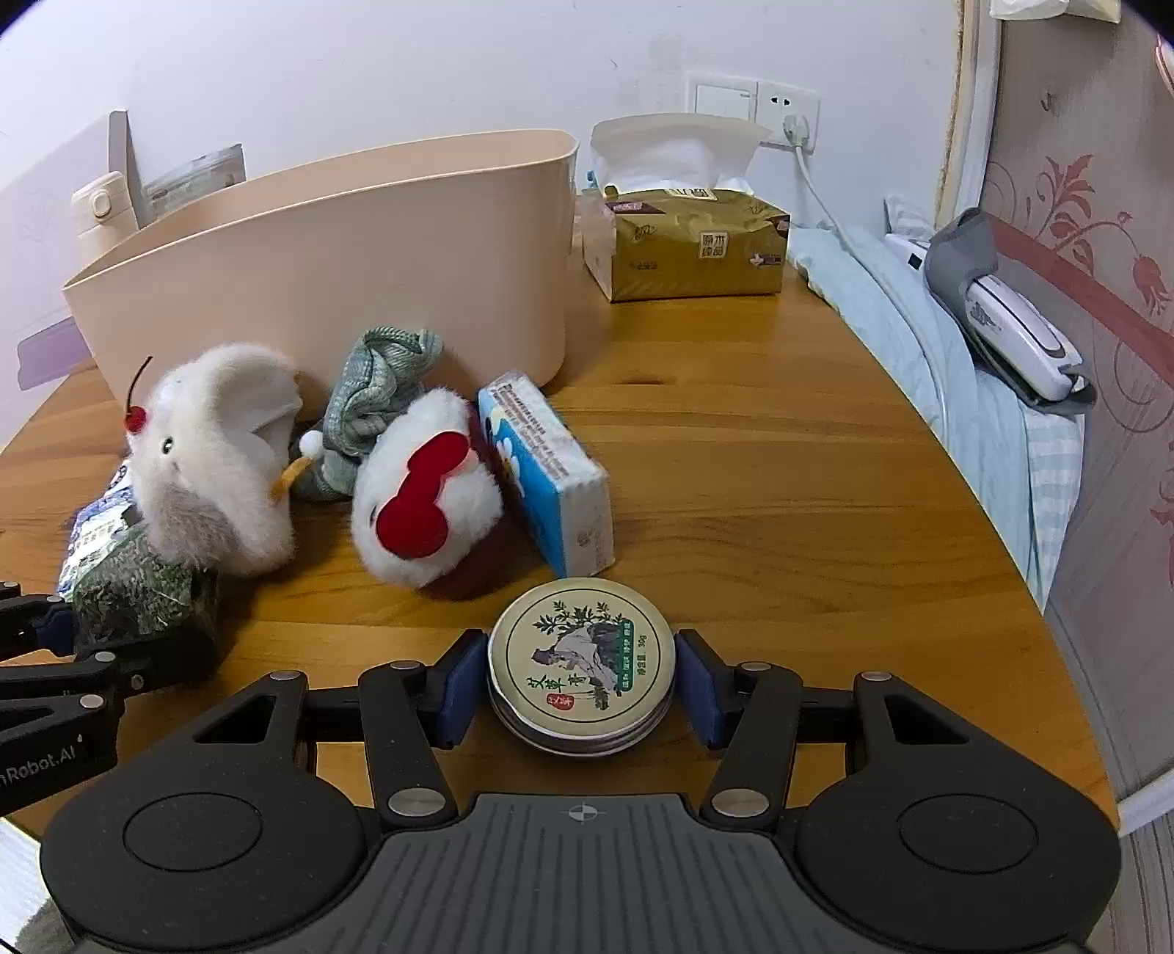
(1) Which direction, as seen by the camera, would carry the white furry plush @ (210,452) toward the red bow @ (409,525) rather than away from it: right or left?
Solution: right
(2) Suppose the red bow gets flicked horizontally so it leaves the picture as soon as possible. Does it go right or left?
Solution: left
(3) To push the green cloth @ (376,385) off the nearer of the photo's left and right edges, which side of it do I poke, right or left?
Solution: right
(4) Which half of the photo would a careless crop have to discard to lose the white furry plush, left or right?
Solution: left
